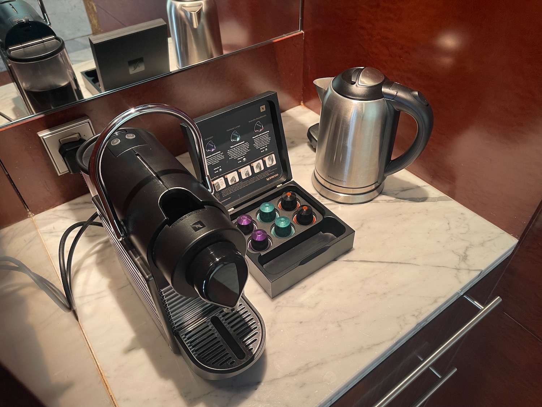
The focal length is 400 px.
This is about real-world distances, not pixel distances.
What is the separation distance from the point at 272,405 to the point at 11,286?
1.18 feet

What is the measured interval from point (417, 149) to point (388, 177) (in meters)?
0.16

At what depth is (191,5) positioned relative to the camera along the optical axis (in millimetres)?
822

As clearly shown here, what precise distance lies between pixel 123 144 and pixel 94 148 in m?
0.08

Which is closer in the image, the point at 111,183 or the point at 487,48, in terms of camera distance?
the point at 111,183

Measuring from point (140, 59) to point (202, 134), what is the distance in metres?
0.21

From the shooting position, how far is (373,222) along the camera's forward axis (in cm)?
78

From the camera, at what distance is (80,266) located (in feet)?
2.34

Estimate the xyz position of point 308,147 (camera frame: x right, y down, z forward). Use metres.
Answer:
(0.09, -0.13, 0.96)

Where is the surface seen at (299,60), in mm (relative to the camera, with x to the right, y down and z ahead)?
(70, -360, 1007)

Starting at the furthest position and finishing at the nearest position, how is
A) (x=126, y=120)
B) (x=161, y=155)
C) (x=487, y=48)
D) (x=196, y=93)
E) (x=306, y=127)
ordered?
(x=306, y=127)
(x=196, y=93)
(x=487, y=48)
(x=161, y=155)
(x=126, y=120)

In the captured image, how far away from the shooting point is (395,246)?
74 cm

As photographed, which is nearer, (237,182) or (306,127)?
(237,182)

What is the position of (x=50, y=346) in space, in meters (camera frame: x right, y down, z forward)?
(-0.21, 0.13, 0.38)

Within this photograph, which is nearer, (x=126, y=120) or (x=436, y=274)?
(x=126, y=120)

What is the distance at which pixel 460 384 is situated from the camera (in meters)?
1.06

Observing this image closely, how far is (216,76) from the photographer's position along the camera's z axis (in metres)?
0.88

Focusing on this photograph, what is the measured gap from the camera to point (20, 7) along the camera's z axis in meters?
0.68

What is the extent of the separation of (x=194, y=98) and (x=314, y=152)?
0.30 metres

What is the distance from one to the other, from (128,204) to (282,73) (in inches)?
25.6

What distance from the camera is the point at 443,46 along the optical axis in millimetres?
693

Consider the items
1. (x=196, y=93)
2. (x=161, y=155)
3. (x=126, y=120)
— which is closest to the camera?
(x=126, y=120)

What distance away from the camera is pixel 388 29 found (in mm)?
774
